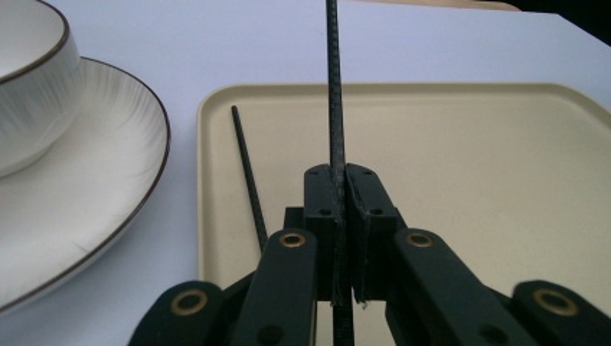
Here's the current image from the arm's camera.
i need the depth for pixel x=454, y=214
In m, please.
0.202 m

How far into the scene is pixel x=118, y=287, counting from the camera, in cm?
14.6 cm

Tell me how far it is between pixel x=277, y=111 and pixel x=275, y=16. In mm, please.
176 mm

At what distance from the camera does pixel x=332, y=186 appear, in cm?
9.3 cm

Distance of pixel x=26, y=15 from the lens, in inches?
6.7 in

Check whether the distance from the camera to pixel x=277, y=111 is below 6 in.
no

